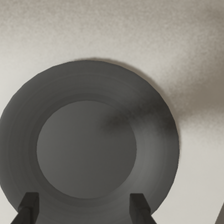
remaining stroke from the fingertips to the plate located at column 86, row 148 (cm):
11.2
